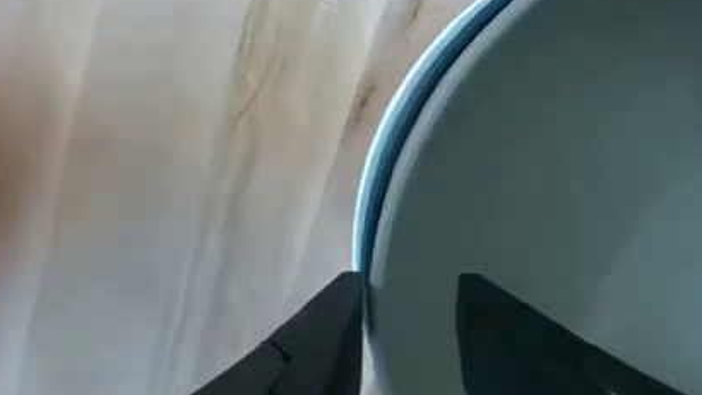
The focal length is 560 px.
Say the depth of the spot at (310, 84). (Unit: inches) That's 7.9 in.
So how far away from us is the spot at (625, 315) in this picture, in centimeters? It's 14.5 cm away.
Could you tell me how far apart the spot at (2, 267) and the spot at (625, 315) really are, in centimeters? Looks like 21.0 cm.
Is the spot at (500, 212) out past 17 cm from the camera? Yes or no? no
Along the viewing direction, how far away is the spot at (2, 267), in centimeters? About 20.5 cm from the camera.
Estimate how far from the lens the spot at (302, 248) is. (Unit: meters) 0.216 m.
